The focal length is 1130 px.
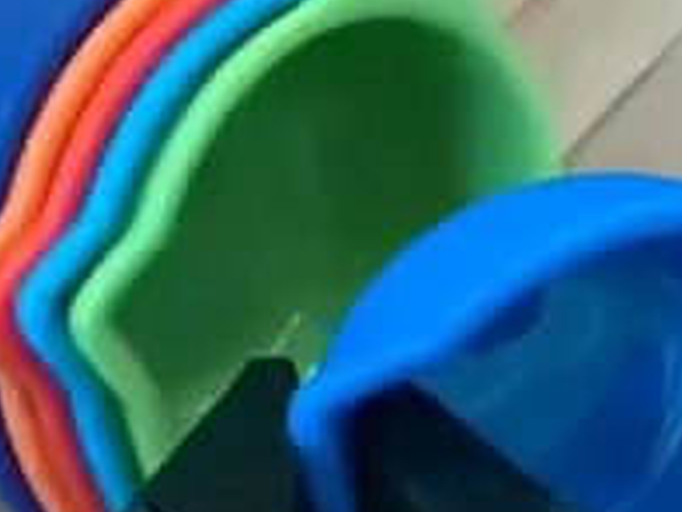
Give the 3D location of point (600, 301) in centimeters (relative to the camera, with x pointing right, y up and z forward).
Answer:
(2.7, -0.5, 12.4)

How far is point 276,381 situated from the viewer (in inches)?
3.92

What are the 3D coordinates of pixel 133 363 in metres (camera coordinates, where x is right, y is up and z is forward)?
(-0.020, -0.010, 0.107)

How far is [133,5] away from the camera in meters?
0.107

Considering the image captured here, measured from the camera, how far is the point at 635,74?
27.6 cm

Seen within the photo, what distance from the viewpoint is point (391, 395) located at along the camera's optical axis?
96mm

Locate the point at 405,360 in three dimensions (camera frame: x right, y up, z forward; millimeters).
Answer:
(5, -8, 90)

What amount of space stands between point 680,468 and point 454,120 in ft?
0.153

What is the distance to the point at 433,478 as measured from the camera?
8.1cm

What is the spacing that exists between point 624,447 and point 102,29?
73 millimetres

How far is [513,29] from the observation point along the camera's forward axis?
0.792 feet

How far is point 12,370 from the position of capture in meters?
0.105

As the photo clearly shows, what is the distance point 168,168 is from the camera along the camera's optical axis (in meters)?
0.104

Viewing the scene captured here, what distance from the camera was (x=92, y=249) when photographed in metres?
0.103
